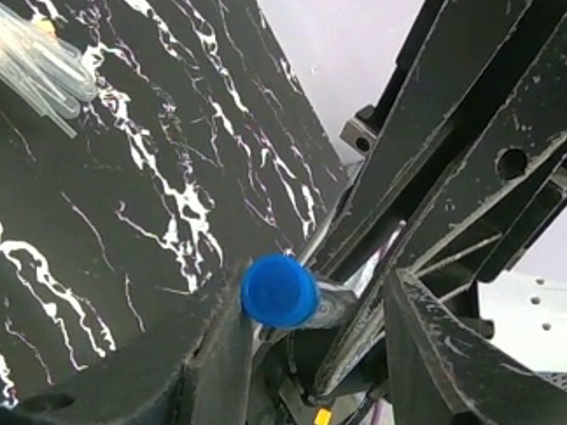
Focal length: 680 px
Straight-line distance, pixel 462,240 to pixel 270,179? Give it in inches. Answer: 14.9 inches
Between pixel 9,116 and pixel 555,170, which is nearer the lens? Answer: Pixel 555,170
Compared with pixel 294,184, is pixel 436,104 closer to the camera? Return a boolean. Answer: True
At what distance from the camera does pixel 270,179 appear? Give it in inches. Answer: 22.6 inches
